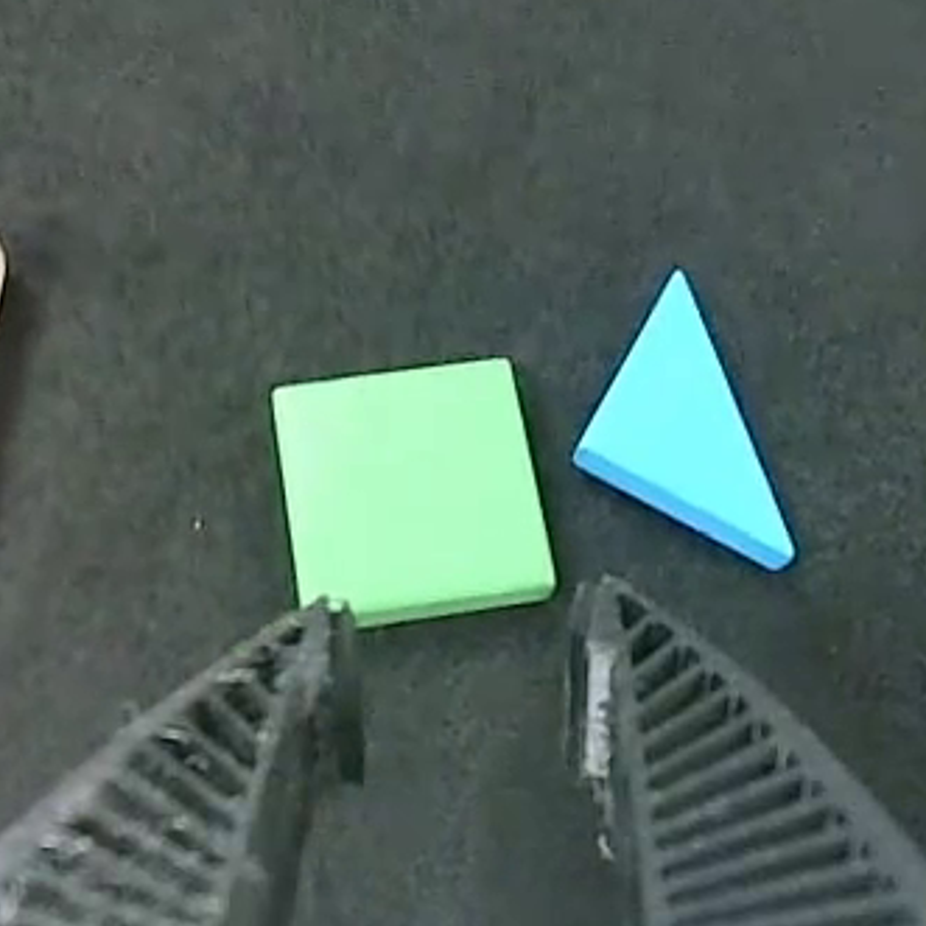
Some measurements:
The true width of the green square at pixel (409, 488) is 3.5 cm.
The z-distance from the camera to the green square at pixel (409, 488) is 17.9 cm.
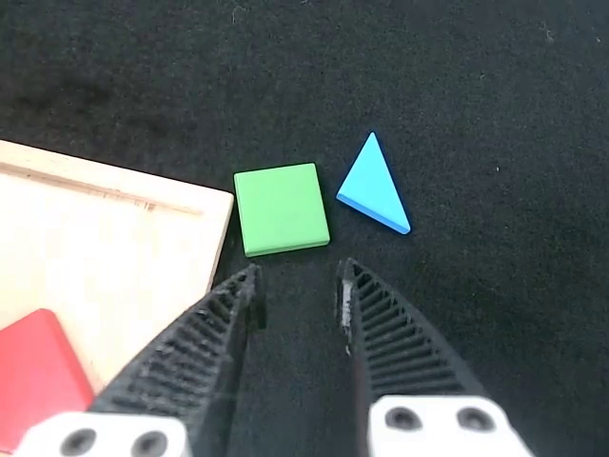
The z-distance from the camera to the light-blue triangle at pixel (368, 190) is 18.5 cm.
